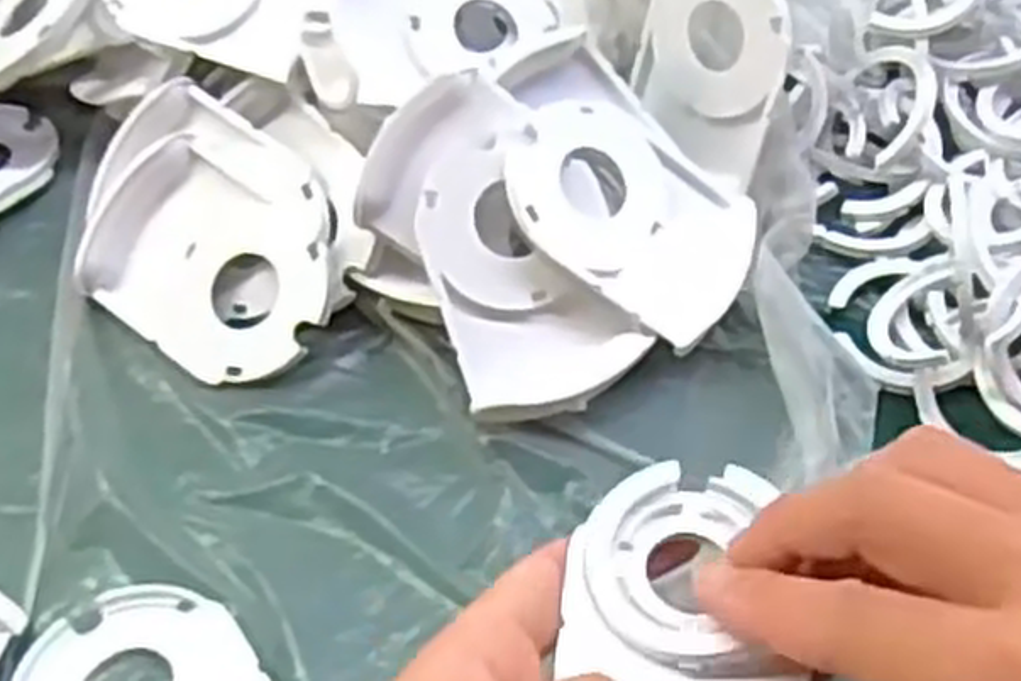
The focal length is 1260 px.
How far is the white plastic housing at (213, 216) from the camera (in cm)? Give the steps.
Opposite edges: (100, 161), (323, 324)
Real span ≈ 8.7 cm
Apparent span = √((323 - 100)² + (324 - 161)²) = 276 px
Distance = focal length × real span / apparent span = 1260 × 8.7 / 276 = 39.7 cm
